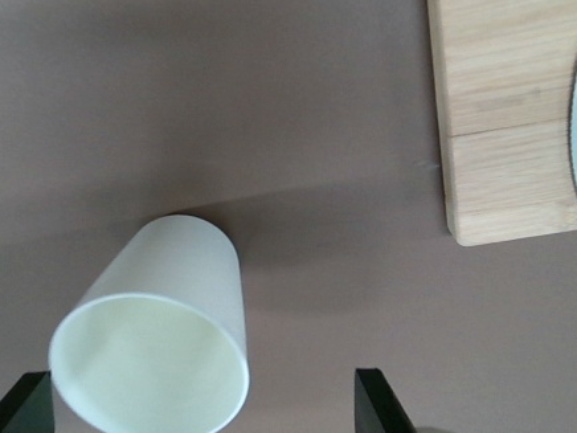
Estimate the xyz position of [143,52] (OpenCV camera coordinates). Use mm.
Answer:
(-63, -71, 214)

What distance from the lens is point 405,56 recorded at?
0.716 ft

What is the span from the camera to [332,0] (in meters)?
0.207

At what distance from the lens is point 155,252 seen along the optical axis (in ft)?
0.676

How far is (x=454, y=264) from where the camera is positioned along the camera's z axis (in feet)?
0.867

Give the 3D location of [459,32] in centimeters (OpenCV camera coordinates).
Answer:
(6.7, -7.2, 20.3)

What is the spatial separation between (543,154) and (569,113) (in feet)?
0.063

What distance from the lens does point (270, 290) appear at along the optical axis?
0.887 feet

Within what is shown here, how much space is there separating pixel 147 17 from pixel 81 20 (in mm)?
29

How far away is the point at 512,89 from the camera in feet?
0.703

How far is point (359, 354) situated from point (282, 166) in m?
0.118

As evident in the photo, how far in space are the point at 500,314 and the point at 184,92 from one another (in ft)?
0.641

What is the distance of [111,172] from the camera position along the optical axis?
0.239 metres

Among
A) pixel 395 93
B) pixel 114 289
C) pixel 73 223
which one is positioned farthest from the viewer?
pixel 73 223

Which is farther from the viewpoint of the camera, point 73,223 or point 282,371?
point 282,371

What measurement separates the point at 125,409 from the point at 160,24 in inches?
6.42

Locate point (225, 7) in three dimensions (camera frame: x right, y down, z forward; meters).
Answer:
(-0.026, -0.087, 0.208)

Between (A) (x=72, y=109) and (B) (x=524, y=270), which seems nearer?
(A) (x=72, y=109)

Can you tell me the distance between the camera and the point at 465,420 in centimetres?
31.1

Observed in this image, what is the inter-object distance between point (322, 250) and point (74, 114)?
136 millimetres

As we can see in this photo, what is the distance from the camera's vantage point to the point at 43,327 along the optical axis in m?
0.279

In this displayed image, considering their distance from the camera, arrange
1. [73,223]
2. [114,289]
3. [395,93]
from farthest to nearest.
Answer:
[73,223] > [395,93] > [114,289]

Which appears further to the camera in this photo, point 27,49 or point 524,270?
point 524,270
